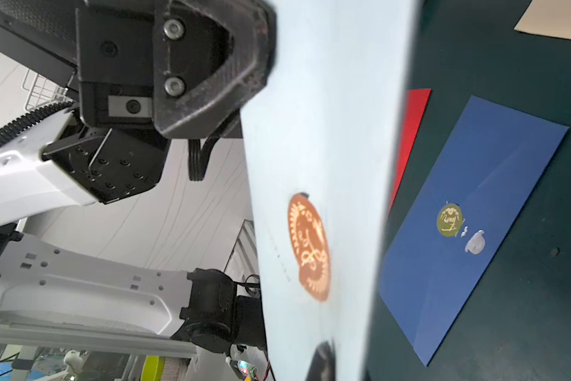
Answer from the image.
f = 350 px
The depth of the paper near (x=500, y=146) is 313mm.
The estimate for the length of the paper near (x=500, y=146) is 213mm.
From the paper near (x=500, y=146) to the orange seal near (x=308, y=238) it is 264mm.
